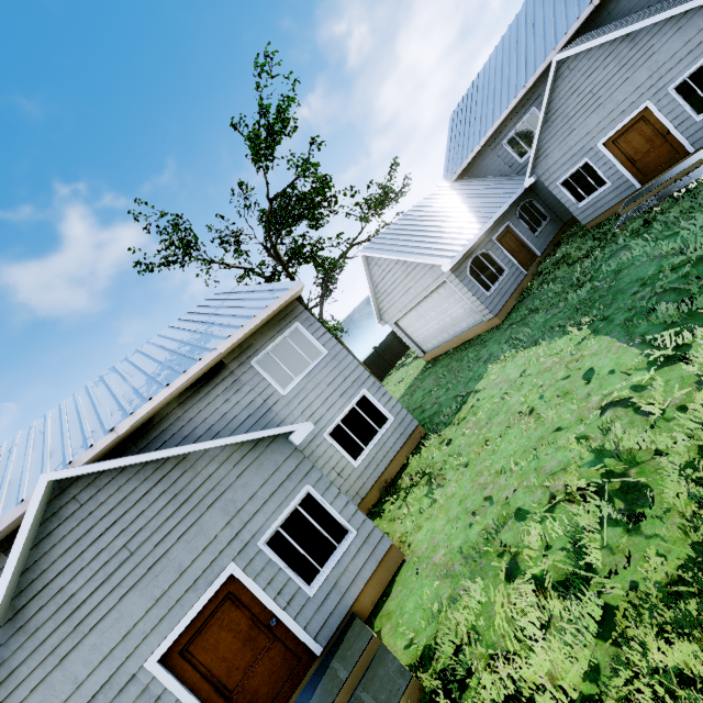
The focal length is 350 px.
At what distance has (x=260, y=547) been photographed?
6.33m

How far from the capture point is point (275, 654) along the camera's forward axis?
236 inches

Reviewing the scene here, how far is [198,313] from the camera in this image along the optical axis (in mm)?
13922

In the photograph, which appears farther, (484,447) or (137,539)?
(484,447)

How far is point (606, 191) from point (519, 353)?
26.8ft

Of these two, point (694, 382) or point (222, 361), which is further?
point (222, 361)

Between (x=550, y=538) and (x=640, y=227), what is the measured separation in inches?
416

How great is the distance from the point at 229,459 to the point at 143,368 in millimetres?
6220

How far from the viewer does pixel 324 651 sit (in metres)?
6.21

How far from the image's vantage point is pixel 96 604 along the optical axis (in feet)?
17.7

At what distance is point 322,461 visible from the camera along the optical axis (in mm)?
10109

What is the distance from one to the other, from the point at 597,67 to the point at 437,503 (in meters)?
14.6

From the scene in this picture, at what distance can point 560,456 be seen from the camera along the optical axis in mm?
6082

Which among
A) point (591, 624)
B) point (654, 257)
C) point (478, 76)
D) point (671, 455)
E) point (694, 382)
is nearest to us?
point (591, 624)

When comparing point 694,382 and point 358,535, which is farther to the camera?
point 358,535

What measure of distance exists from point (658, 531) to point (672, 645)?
55.2 inches

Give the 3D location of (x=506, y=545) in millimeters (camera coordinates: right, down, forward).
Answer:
(2420, 3019, 5473)

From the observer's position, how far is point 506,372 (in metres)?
10.4

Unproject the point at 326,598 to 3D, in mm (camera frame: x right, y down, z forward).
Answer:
(-454, 4530, 6457)

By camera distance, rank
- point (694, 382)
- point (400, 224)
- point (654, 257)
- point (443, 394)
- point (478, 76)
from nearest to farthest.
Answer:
point (694, 382), point (654, 257), point (443, 394), point (400, 224), point (478, 76)

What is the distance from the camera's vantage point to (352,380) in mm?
11172

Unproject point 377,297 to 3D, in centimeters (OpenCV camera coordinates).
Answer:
(138, -290, 1875)

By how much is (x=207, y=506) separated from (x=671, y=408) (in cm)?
773
